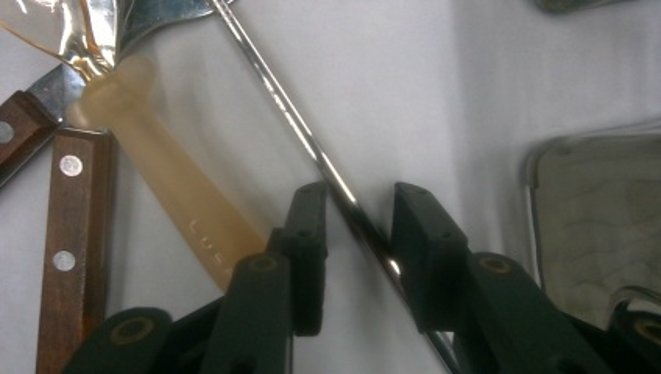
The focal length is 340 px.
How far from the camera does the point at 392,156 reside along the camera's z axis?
108 mm

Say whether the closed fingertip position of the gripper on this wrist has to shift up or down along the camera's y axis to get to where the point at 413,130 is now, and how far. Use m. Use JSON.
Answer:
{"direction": "up", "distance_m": 0.025}

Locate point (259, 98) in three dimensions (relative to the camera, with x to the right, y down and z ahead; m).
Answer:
(-0.021, -0.027, 0.103)

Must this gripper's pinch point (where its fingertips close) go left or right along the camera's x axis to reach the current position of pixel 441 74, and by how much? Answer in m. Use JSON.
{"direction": "right", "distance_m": 0.026}

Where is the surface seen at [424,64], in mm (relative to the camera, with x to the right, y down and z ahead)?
(29, -38, 104)

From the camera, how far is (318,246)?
6.8cm

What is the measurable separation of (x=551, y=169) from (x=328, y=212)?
0.223 ft

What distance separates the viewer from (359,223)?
110 mm

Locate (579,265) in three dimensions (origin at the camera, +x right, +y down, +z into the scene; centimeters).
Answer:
(6.9, 2.2, 9.3)

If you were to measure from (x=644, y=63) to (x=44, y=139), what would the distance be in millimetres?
184

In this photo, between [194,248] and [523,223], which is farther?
[523,223]

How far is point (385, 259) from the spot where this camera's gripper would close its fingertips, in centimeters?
2.0

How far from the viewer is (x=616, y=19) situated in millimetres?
105

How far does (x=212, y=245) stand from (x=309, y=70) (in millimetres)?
58

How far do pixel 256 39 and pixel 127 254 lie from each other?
79mm

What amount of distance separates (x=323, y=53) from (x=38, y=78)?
0.278 feet

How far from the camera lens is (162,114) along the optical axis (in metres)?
0.10

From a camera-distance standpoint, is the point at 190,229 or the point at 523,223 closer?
the point at 190,229

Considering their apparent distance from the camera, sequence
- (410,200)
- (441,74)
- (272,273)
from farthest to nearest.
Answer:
(441,74) → (410,200) → (272,273)

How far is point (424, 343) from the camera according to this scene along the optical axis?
0.12 meters

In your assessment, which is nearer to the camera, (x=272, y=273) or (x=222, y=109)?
(x=272, y=273)

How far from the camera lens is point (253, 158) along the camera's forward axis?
4.15 inches

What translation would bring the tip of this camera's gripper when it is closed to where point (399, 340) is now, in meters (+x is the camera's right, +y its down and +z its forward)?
(0.015, 0.046, 0.003)

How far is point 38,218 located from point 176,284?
4.6cm

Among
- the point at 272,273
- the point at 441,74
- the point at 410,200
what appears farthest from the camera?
the point at 441,74

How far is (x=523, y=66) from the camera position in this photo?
0.11m

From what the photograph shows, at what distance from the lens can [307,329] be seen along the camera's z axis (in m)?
0.07
